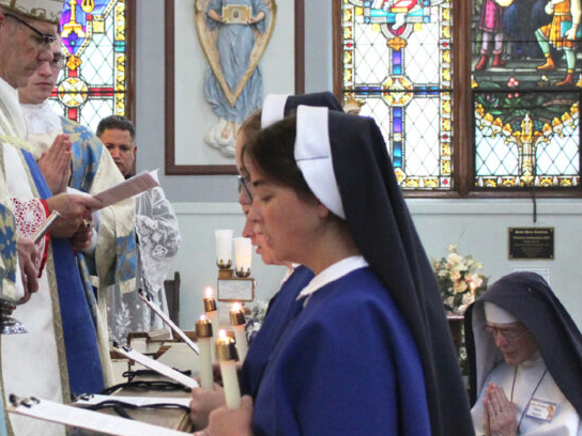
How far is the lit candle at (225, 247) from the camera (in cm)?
519.7
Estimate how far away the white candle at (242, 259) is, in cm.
501.2
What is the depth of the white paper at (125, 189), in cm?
299.2
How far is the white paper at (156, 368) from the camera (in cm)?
262.5
